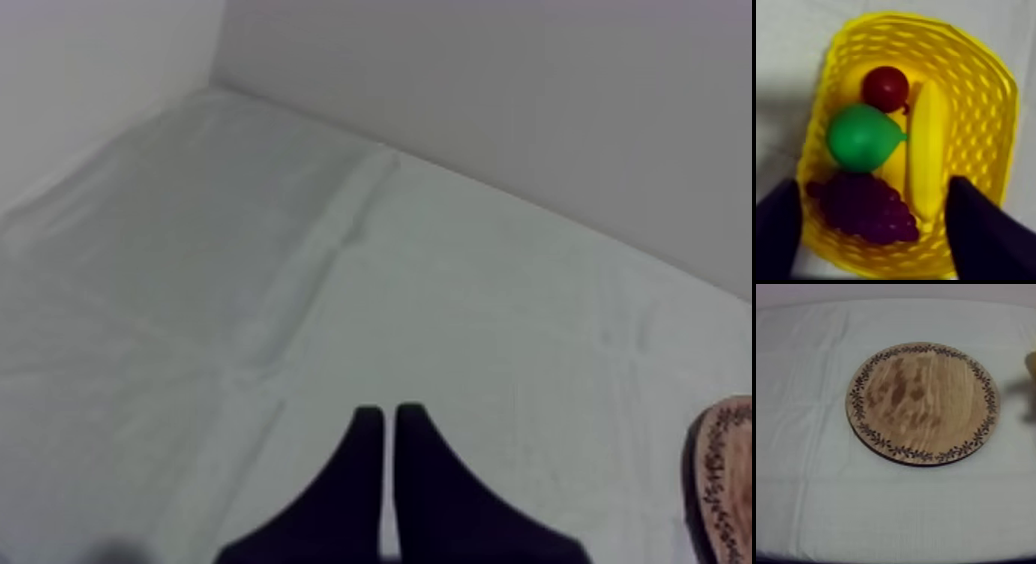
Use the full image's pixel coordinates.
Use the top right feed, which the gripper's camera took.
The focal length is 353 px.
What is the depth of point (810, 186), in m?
0.294
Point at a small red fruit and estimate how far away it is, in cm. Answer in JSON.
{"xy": [886, 88], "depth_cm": 33.4}
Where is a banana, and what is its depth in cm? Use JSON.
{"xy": [927, 144], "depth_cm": 35.3}
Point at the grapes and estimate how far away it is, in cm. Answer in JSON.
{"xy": [863, 208], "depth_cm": 30.3}
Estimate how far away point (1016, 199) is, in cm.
41.1
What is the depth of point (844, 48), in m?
0.290
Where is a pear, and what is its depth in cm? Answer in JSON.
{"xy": [862, 138], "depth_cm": 30.5}
